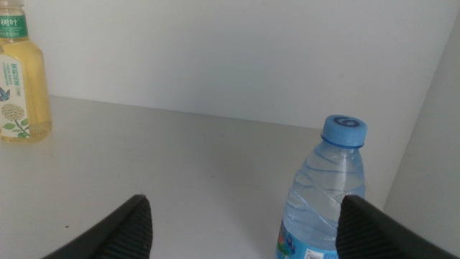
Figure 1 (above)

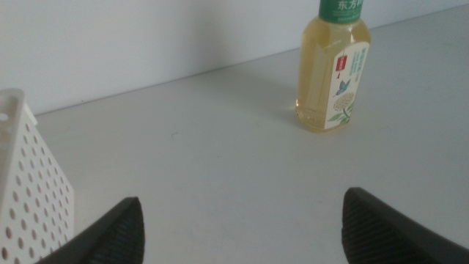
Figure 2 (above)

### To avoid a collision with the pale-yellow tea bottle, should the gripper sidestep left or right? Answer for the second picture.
left

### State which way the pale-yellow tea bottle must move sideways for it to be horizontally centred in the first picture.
right

